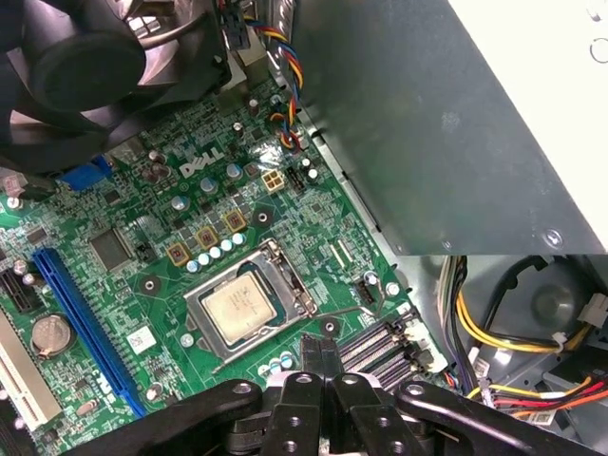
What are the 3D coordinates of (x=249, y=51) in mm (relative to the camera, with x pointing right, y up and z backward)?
(-28, 98, -199)

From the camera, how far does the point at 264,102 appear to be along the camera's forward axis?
0.227 metres

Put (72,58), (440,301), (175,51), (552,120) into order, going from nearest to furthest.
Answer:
(552,120) → (72,58) → (175,51) → (440,301)

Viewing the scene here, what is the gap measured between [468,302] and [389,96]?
0.523 feet

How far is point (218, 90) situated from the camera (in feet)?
0.639

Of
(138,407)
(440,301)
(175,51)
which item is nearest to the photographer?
(175,51)

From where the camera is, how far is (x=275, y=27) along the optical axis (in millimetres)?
197

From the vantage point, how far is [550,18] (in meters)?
0.088

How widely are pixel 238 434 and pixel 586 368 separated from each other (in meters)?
0.217

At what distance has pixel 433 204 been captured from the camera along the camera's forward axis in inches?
6.00

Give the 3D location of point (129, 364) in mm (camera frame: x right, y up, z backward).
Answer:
(-97, -73, -211)

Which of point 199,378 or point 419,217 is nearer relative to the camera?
point 419,217

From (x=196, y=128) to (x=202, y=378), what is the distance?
145mm

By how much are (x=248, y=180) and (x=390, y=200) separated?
84 mm

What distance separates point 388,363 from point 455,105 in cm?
15.8

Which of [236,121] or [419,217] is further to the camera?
[236,121]

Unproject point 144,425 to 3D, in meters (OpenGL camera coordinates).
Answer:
(-0.036, -0.044, -0.085)

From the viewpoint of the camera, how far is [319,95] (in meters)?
0.203

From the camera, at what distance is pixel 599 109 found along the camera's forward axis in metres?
0.087

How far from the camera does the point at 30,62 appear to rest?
10.7 cm

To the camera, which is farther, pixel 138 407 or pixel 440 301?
pixel 440 301

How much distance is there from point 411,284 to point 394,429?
0.528 ft

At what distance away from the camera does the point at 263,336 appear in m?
0.213
